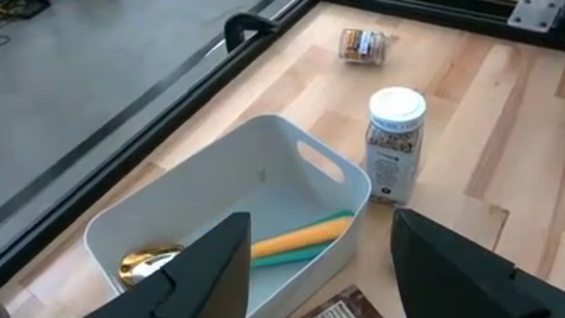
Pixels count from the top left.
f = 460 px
lateral correction for the white tub near (x=248, y=196): left
Up/down (gripper camera) from the gripper axis to the orange handle near (x=299, y=237): down
the white tub near (x=248, y=196) distance along gripper axis: 0.310 meters
